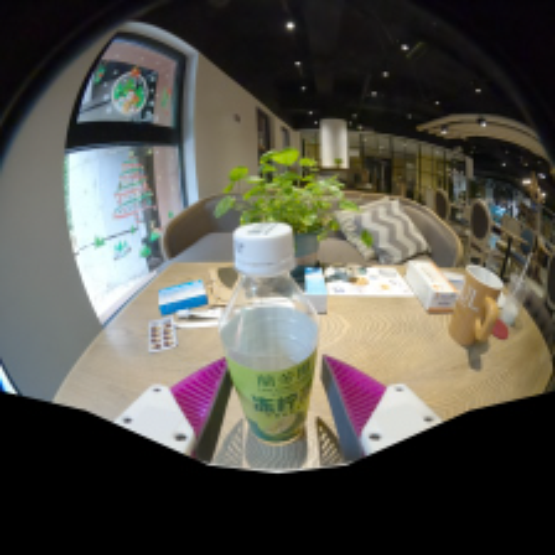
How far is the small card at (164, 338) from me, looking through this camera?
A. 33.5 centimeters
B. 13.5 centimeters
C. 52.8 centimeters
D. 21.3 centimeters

A

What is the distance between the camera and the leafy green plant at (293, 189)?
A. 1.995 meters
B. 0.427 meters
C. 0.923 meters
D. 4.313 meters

B

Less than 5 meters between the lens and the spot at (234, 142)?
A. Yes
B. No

A

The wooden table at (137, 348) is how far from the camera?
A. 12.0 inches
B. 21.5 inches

A

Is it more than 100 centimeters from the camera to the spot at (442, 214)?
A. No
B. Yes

B

